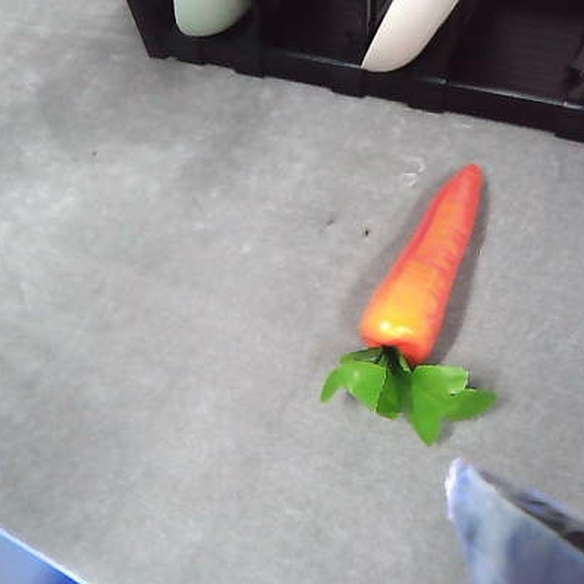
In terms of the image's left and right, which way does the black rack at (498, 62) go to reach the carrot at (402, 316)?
Left.
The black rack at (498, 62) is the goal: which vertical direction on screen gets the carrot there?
Up.
